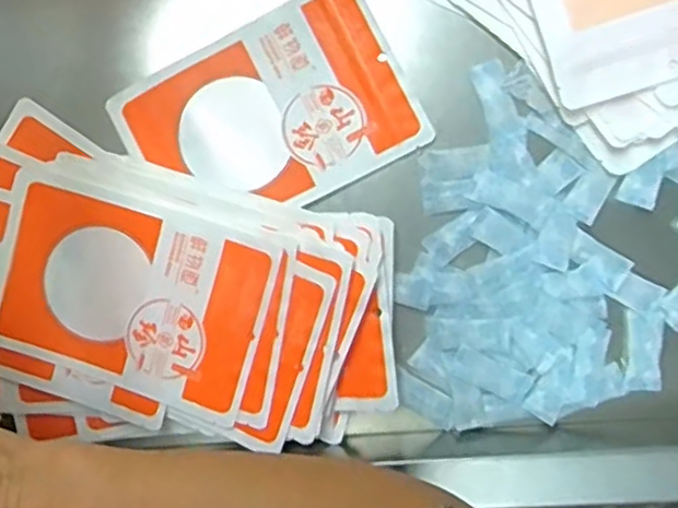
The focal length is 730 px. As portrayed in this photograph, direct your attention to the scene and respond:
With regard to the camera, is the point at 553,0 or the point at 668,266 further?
the point at 668,266

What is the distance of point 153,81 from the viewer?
0.633 m

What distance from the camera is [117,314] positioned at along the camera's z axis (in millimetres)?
630

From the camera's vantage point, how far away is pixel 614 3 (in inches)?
22.93

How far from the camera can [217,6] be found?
0.626 meters

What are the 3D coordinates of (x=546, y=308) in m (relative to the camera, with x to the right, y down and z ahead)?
(0.170, 0.045, 0.632)

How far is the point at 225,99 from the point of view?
631 millimetres

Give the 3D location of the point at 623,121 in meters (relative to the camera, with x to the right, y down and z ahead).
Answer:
(0.224, -0.106, 0.607)

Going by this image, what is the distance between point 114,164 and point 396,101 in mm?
252

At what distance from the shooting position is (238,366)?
0.620m

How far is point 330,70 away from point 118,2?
201 mm

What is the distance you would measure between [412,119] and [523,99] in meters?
0.091

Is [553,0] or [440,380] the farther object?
[440,380]

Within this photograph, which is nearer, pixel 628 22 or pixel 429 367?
pixel 628 22

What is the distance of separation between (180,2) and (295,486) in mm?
447

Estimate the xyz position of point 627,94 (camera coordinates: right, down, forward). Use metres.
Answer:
(0.223, -0.125, 0.596)

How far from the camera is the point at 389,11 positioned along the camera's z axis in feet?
2.050

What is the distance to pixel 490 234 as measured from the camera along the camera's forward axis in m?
0.632

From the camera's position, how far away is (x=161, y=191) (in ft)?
2.026

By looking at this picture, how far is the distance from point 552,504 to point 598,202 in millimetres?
245

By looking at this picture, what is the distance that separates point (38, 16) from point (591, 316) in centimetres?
55.4
